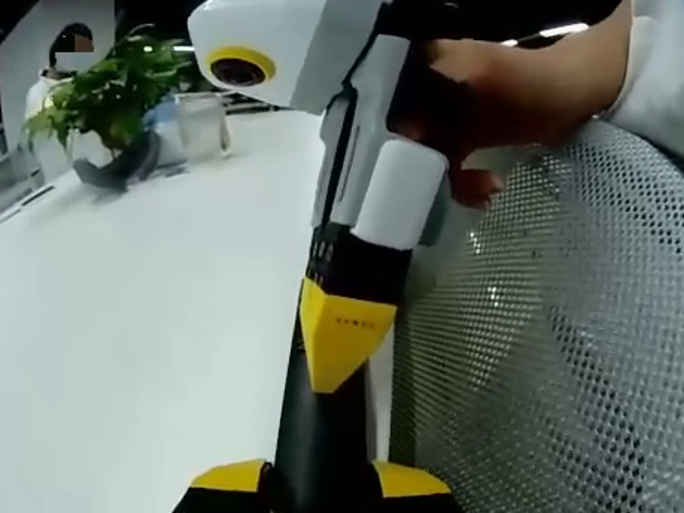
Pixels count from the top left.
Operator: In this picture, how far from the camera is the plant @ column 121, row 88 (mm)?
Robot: 416 mm
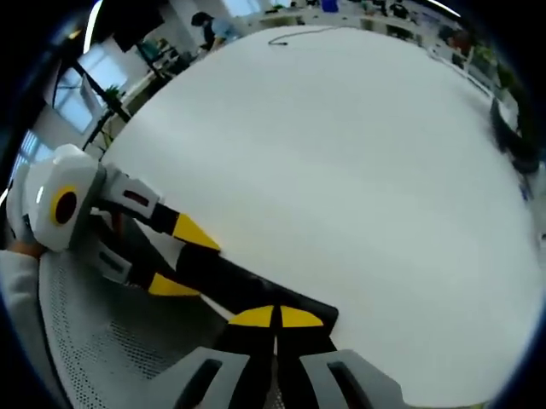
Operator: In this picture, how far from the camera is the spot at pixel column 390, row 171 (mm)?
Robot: 152 mm
